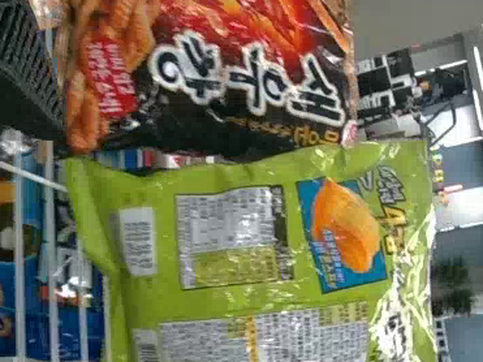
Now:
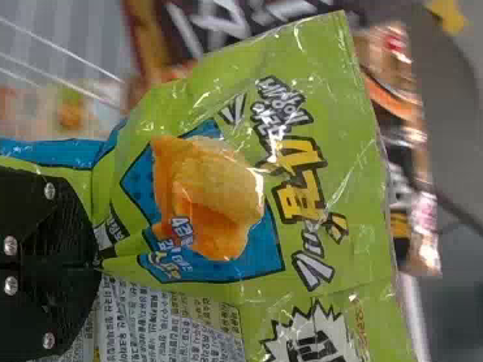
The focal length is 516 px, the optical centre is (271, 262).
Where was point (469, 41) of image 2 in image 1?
out of view
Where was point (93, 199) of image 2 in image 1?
moved
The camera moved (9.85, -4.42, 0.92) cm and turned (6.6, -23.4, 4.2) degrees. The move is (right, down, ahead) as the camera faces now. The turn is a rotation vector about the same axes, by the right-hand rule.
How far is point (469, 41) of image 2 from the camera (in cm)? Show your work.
Same point in image 1: out of view, so can't triangulate
Estimated depth ≈ 185.7 cm
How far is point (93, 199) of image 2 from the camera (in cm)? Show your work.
Same point in image 1: it moved, so can't triangulate
Estimated depth ≈ 14.5 cm
